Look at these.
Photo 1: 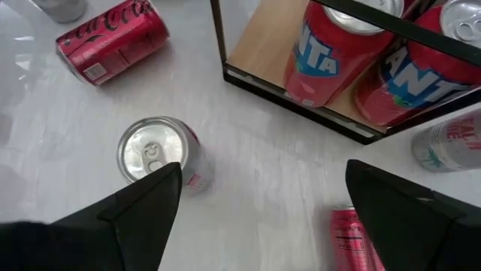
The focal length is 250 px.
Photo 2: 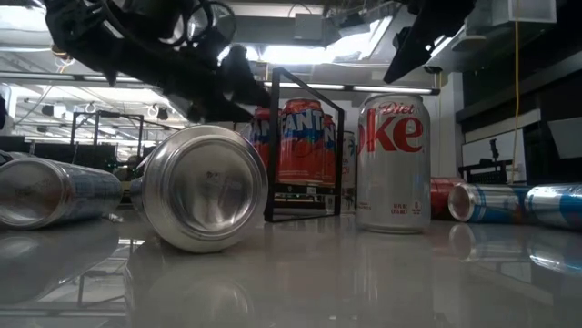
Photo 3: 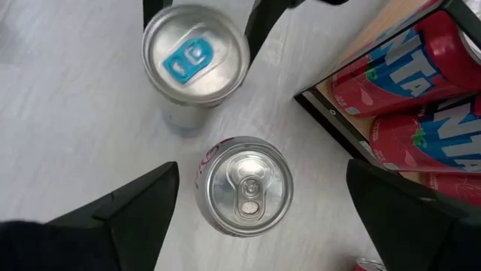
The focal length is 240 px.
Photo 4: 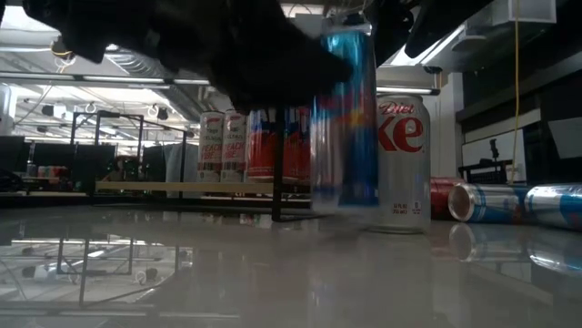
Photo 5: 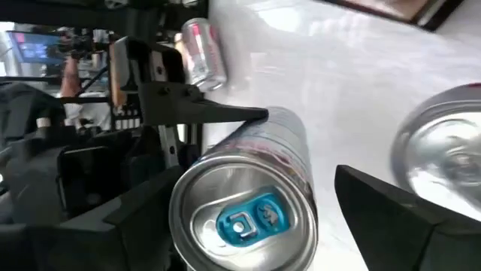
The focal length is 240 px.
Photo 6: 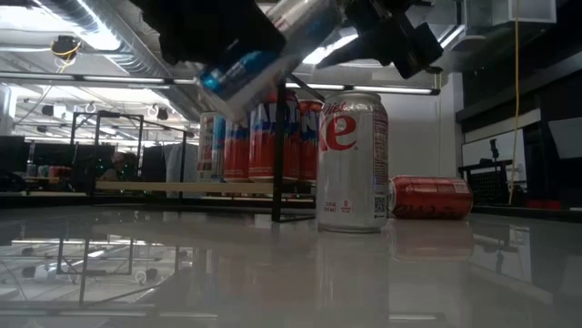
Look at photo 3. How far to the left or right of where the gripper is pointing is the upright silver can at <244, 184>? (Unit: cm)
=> left: 0.7
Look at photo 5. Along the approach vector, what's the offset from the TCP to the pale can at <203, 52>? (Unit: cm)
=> 34.4
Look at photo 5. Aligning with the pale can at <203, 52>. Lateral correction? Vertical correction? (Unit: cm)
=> left: 7.5 and up: 4.1
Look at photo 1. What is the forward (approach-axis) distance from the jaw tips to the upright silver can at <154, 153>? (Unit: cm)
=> 7.0
